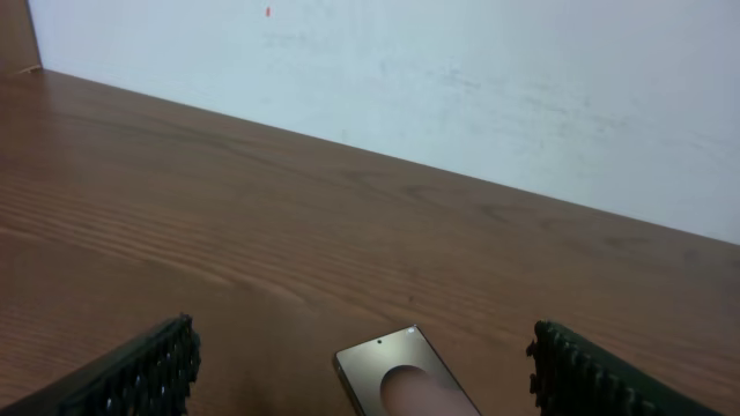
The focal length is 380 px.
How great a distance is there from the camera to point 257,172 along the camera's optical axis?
0.480 meters

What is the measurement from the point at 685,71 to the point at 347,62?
48.4 centimetres

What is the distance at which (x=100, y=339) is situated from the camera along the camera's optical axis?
24.9 centimetres

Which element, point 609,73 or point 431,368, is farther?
point 609,73

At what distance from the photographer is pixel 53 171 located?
387 millimetres

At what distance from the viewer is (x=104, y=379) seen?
6.5 centimetres

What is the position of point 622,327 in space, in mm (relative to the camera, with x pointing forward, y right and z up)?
(390, 262, -125)

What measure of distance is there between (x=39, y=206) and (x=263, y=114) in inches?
12.98

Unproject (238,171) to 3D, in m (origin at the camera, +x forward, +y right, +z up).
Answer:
(0.472, -0.169, 0.046)

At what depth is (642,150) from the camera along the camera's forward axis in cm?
59.3

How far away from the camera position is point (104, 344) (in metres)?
0.246

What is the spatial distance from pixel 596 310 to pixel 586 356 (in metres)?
0.393

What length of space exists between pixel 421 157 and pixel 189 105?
38.8 centimetres

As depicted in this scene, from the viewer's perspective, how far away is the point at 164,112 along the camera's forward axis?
56.6 centimetres

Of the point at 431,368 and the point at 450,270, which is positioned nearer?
the point at 431,368

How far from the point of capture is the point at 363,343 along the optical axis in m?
0.284

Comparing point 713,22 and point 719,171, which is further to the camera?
point 719,171

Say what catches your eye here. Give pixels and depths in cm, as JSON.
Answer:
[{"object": "white wall", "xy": [464, 69], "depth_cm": 54.8}]
